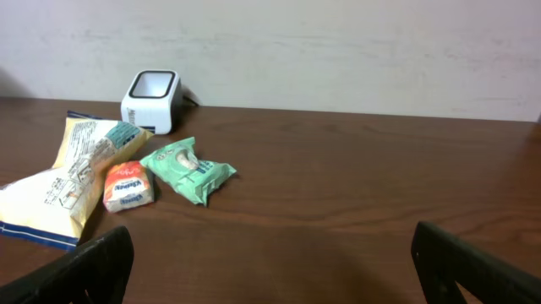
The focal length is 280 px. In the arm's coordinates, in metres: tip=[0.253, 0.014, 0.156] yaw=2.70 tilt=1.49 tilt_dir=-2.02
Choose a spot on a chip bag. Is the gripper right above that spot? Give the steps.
Chip bag: pixel (196, 176)
Spot straight below the gripper: below the image
Offset right in the image: about -0.088 m
Offset up in the image: about 0.214 m
Image right, in the arm's axes = (cos(yaw), sin(yaw)) = (cos(2.70), sin(2.70)) = (-0.904, 0.427)
Image up, in the arm's axes = (-sin(yaw), cos(yaw)) = (-0.427, -0.904)
Move = offset right * image right + offset up * image up = -0.088 * (-0.904, 0.427) + 0.214 * (-0.427, -0.904) = (-0.012, -0.231) m
New position = tip + move = (0.253, 0.014) + (-0.012, -0.231) = (0.241, -0.217) m
Length of the move = sqrt((-0.012)^2 + (-0.231)^2) = 0.231 m
Lined up (within 0.02 m)? 0.231 >= 0.02, so no
